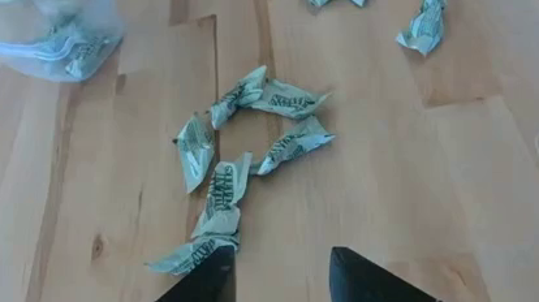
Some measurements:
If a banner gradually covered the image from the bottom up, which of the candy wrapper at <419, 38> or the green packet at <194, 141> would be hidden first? the green packet
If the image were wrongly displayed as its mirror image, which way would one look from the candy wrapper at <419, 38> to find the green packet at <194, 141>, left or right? right
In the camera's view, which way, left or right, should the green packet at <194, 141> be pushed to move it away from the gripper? left
